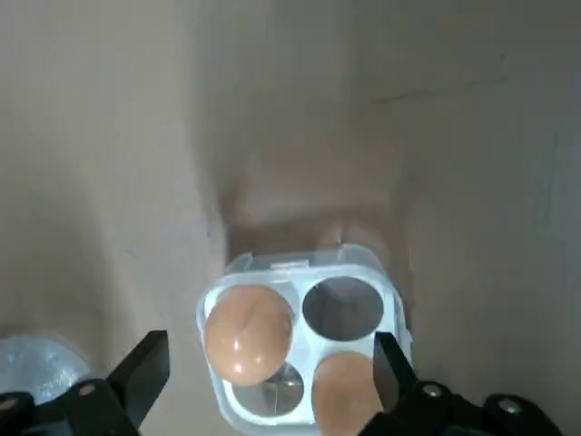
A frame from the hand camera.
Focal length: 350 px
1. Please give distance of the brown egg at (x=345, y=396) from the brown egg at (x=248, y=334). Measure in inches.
2.5 inches
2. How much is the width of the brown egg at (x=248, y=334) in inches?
1.6 inches
